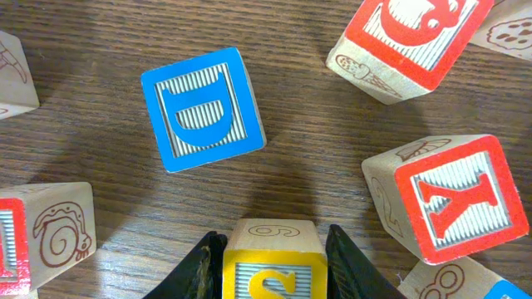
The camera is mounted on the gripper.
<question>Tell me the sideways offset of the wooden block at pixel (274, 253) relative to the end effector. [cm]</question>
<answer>right by 0.3cm</answer>
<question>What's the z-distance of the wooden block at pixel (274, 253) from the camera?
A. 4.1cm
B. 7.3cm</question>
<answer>B</answer>
